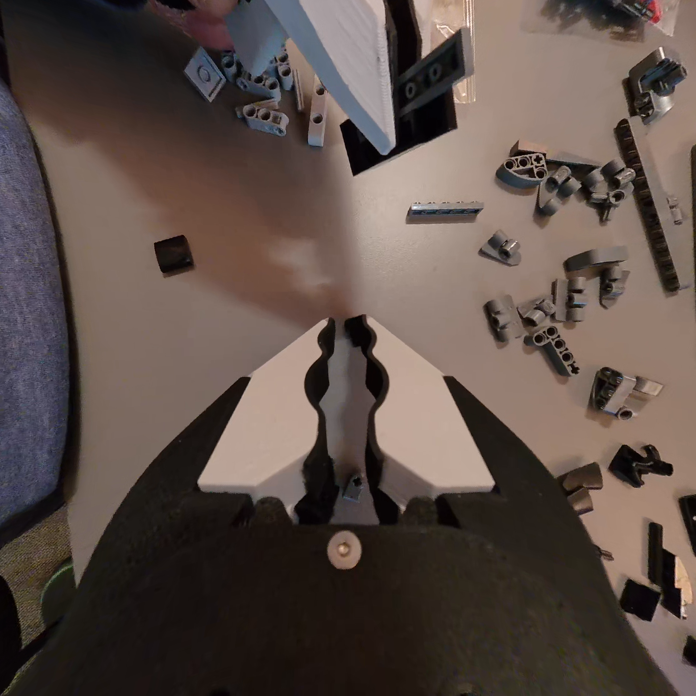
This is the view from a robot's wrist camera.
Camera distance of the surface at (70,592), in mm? It's 812 mm away.
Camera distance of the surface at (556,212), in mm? It's 169 mm away.
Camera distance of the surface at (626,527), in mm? It's 162 mm away.
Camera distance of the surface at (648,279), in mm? It's 169 mm away.
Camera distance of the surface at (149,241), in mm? It's 159 mm away.
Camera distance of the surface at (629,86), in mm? It's 174 mm away.
